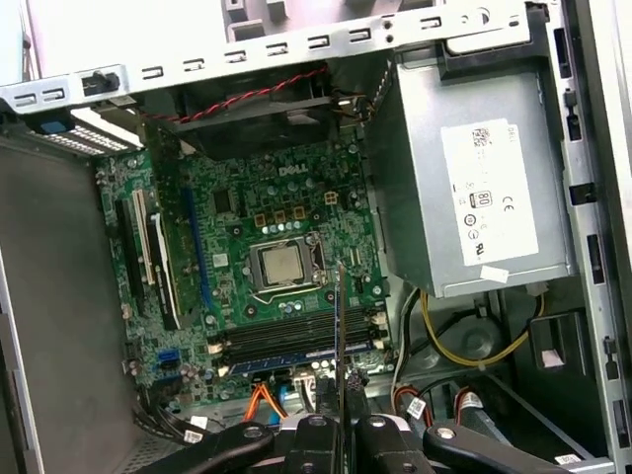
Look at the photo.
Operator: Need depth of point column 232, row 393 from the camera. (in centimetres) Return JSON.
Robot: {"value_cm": 36.3}
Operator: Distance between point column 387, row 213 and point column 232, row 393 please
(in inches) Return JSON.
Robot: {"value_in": 8.6}
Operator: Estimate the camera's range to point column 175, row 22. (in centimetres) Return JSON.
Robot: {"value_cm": 36.9}
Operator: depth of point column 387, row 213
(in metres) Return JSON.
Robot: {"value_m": 0.332}
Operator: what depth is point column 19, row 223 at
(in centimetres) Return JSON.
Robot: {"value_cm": 26.3}
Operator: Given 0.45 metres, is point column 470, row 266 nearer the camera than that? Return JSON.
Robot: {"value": true}
